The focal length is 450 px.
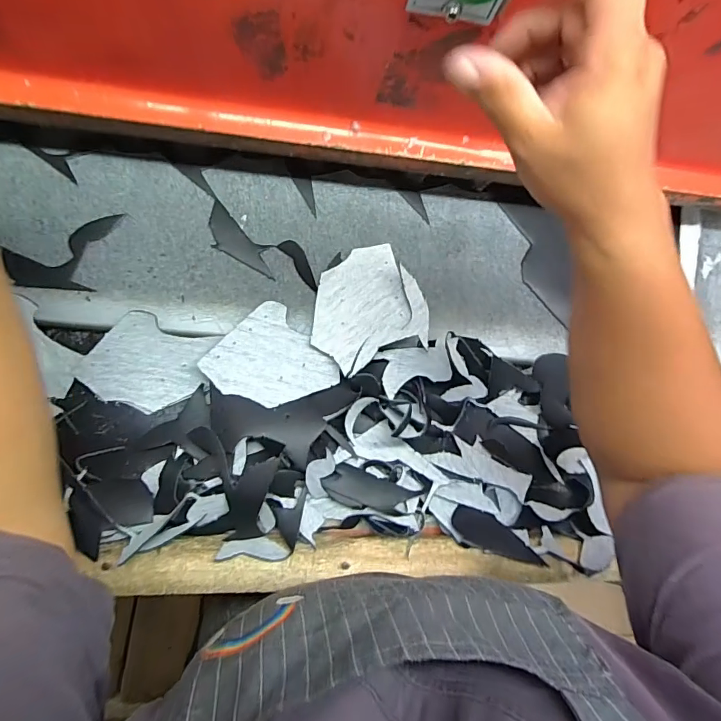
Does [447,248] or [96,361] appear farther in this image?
[447,248]

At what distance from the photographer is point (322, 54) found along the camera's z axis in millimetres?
332

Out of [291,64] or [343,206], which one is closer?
[291,64]

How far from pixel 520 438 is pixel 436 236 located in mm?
243

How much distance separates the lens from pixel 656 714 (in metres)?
0.204

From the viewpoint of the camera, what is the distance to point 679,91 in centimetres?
60.4

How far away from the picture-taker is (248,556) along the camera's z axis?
39.6 cm

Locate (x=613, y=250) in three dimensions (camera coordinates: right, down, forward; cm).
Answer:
(13.8, -6.0, 24.5)

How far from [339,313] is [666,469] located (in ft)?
0.959

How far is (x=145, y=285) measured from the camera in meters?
0.423

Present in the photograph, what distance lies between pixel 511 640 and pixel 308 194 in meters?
0.416

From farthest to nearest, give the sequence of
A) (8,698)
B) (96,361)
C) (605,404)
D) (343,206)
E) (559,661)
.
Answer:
(343,206)
(96,361)
(605,404)
(559,661)
(8,698)

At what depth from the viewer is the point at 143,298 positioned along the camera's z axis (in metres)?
0.419

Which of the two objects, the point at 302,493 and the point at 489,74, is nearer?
the point at 489,74

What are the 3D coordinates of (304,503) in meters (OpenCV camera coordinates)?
(-0.055, 0.137, 0.430)

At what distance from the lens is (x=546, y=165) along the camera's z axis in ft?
0.743

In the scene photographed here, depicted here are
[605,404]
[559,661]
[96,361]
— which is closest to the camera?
[559,661]

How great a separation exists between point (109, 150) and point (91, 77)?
3.29 inches

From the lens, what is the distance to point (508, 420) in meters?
0.503

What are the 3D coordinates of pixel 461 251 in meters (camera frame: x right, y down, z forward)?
(0.112, -0.121, 0.494)

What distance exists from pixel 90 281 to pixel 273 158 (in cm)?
21.5

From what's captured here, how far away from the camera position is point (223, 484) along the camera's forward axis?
1.315ft

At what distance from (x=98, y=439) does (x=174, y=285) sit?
0.533 ft
